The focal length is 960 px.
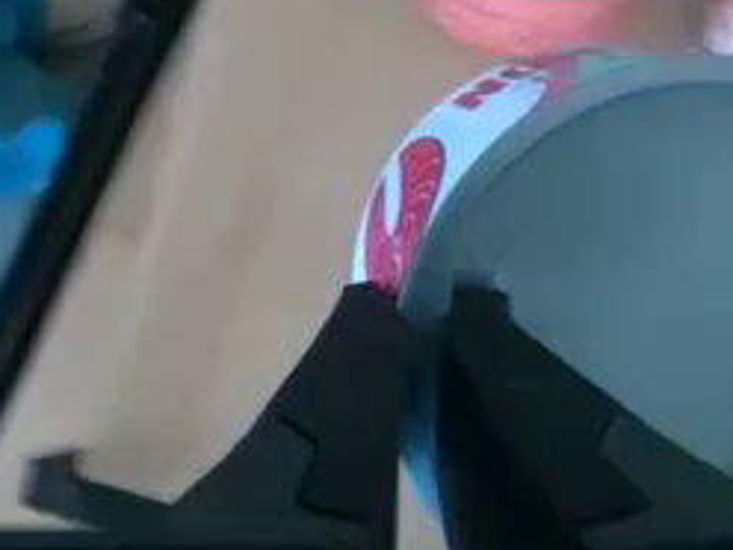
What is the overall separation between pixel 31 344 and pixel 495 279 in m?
0.34

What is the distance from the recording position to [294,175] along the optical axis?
0.40m

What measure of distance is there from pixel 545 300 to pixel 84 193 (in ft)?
1.10

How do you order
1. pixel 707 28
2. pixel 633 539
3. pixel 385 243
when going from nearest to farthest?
1. pixel 633 539
2. pixel 385 243
3. pixel 707 28

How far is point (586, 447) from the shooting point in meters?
0.07

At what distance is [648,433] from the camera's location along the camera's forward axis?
0.07 metres

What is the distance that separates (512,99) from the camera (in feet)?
0.34

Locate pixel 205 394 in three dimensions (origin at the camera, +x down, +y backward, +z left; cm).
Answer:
(5.0, -40.8, 6.9)

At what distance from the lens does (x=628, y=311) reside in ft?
0.38

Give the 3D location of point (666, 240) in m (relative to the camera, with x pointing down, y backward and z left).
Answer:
(-0.004, -0.113, -0.035)

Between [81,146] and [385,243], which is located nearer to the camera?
[385,243]

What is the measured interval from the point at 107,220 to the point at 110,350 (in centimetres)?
5.7

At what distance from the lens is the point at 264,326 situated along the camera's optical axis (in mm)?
407

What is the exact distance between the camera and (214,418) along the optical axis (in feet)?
1.33

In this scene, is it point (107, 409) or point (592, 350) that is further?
point (107, 409)

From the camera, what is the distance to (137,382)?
16.20 inches

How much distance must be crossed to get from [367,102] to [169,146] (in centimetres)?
9.1
